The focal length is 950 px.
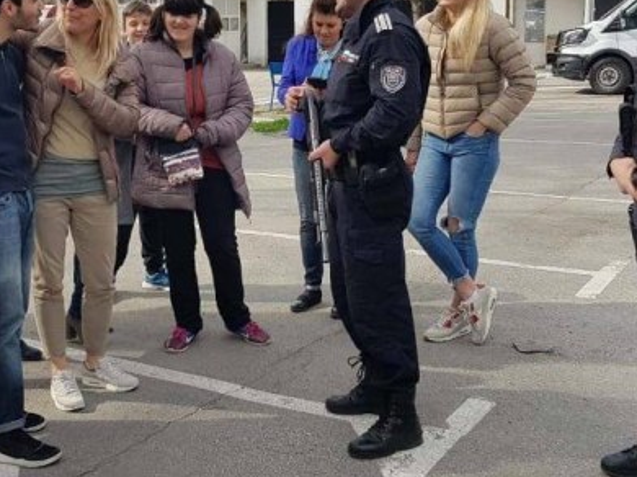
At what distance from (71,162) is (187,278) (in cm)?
118

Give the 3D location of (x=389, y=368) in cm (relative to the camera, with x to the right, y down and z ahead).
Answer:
(29, 53, 398)

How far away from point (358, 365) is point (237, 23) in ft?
88.0

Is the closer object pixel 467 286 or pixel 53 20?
pixel 53 20

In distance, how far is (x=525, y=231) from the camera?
8040 mm

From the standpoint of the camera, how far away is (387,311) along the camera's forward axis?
395cm

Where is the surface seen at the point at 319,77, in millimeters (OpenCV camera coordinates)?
(3, -917, 5365)

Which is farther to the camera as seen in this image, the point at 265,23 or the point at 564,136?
the point at 265,23

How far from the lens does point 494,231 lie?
8039 millimetres

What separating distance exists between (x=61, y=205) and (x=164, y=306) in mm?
1859

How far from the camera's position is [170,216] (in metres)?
4.99

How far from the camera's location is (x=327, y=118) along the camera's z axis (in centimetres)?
402

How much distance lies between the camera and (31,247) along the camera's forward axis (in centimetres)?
421

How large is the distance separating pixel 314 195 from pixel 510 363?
1652 mm

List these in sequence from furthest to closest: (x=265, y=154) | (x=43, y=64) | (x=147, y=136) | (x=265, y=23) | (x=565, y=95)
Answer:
(x=265, y=23)
(x=565, y=95)
(x=265, y=154)
(x=147, y=136)
(x=43, y=64)

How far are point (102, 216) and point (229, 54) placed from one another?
52.0 inches

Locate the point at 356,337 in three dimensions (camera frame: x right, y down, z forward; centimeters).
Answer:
(16, 42, 406)

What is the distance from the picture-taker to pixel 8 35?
378 cm

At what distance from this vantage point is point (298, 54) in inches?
236

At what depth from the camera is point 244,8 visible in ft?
101

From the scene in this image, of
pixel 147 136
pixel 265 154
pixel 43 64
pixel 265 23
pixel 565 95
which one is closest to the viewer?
pixel 43 64

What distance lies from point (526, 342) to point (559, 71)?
1572 centimetres

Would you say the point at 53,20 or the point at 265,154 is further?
the point at 265,154
